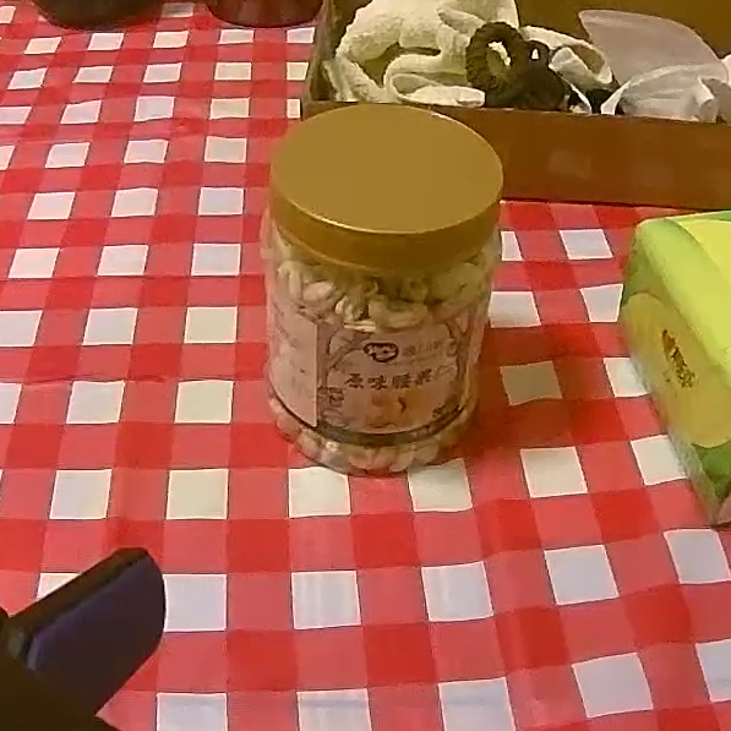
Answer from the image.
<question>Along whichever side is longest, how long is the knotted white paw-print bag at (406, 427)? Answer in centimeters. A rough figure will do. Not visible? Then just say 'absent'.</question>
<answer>absent</answer>
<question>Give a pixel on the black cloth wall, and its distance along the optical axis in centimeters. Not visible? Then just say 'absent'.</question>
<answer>absent</answer>
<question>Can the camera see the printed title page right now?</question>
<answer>No</answer>
